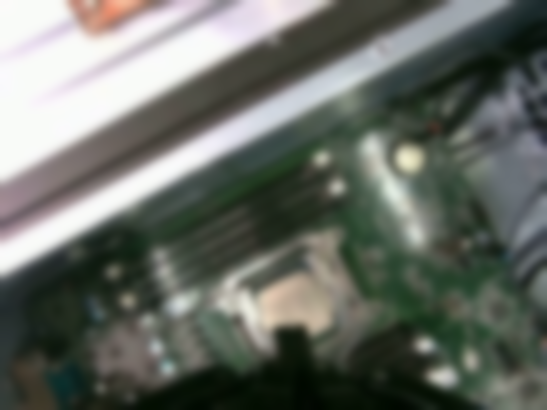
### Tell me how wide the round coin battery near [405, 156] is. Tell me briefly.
It measures about 2.5 cm.

